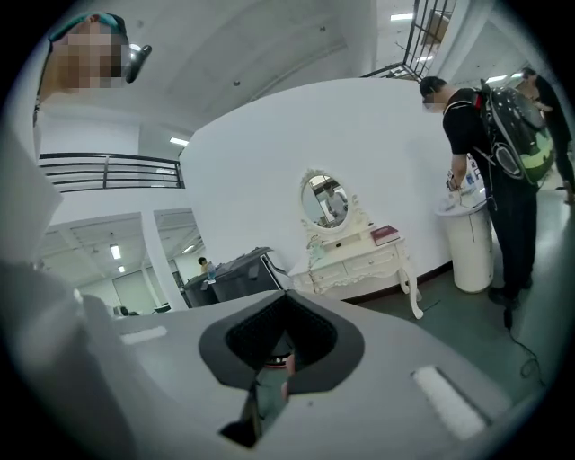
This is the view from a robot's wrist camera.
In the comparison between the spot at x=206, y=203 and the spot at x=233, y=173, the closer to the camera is the spot at x=233, y=173.
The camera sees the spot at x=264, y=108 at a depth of 1.50 m.
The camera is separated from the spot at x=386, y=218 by 1.16 m.
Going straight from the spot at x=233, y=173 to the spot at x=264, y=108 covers 1.02 m.
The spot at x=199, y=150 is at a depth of 2.11 m.
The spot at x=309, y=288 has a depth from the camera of 1.12 m.
